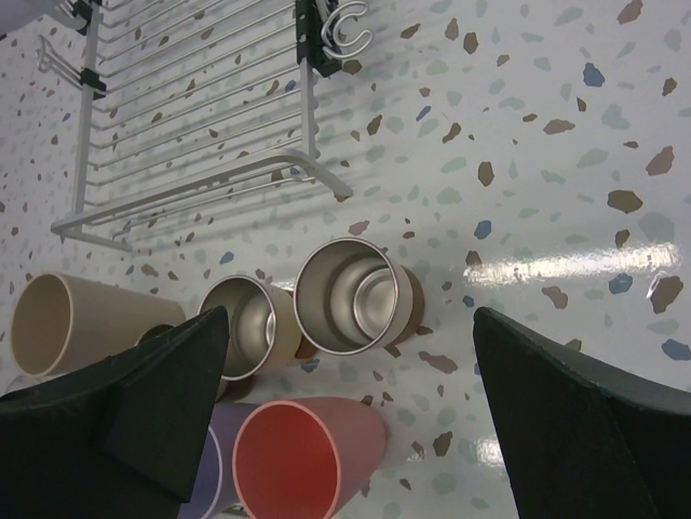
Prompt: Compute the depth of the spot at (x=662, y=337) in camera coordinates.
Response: 26.9 cm

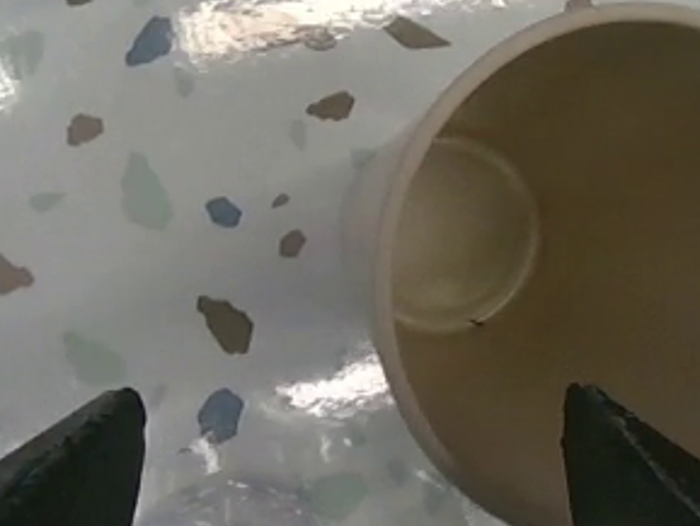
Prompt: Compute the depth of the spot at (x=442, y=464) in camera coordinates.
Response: 14.1 cm

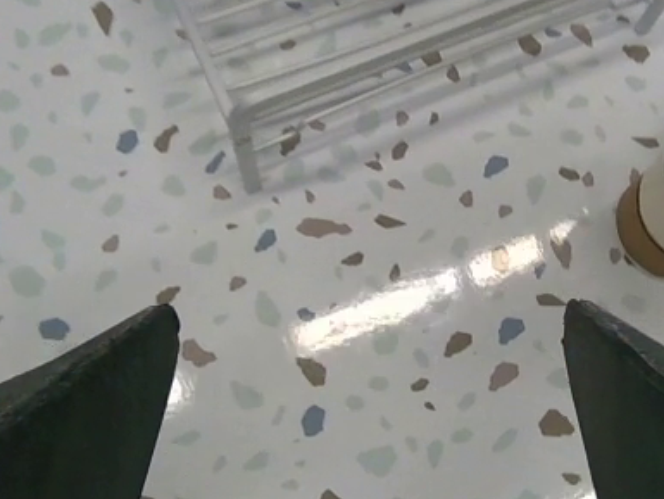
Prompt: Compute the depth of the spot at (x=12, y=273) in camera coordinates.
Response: 38.8 cm

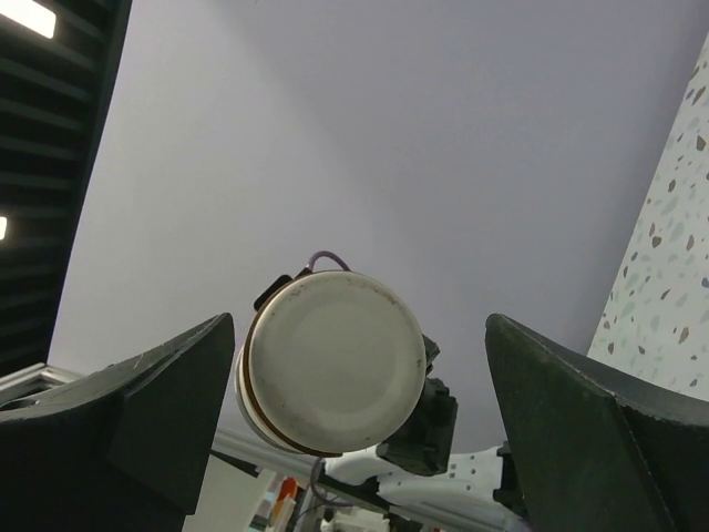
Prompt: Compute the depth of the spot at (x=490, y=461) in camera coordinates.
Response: 48.5 cm

